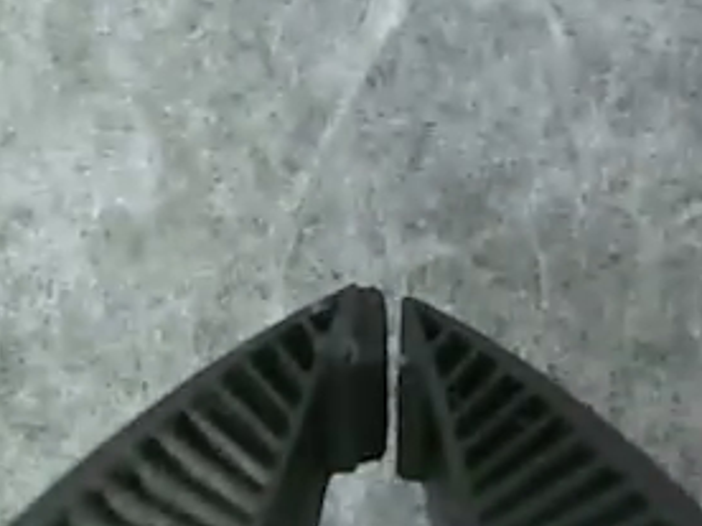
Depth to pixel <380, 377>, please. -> 12.5 centimeters
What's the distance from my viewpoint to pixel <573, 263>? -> 13.7 centimeters
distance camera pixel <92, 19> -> 14.6 centimeters
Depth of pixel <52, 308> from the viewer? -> 14.7 centimeters
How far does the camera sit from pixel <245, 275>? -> 14.3 centimeters
